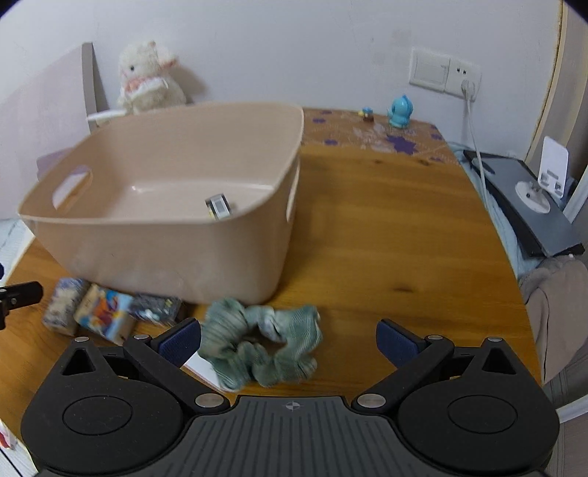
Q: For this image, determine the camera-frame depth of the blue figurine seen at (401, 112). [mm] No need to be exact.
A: 466 millimeters.
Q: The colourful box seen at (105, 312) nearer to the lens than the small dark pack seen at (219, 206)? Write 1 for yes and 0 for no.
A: 1
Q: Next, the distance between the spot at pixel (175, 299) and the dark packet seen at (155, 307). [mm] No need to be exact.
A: 21 millimeters.
